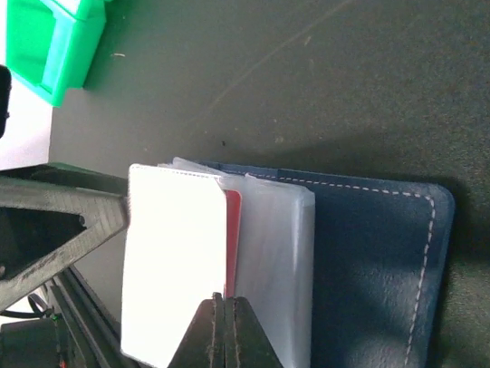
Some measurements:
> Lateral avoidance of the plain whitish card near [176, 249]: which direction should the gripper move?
right
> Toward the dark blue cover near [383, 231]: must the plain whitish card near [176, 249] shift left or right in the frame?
right
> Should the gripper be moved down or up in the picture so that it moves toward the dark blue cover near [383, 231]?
up
